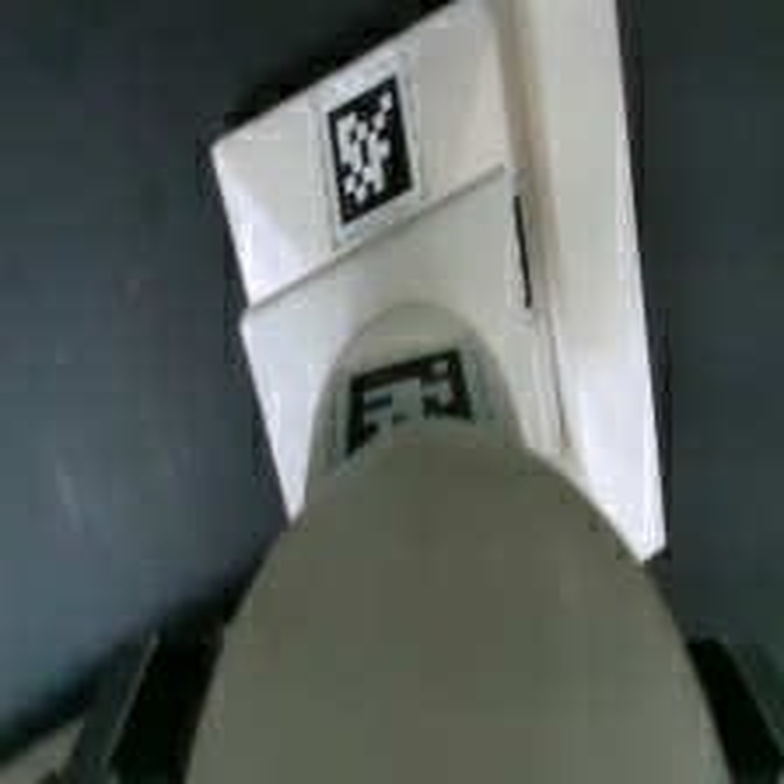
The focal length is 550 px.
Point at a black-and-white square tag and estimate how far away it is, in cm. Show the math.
Position in the image: (369, 141)
Endpoints: (322, 156), (413, 145)
Size in the image = √((413 - 322)² + (156 - 145)²) = 92 px
Physical size ≈ 2.4 cm
Depth = focal length · physical size / size in the image = 550 · 2.4 / 92 = 14.3 cm
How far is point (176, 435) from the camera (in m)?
0.181
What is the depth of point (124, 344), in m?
0.173
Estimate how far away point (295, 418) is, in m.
0.114
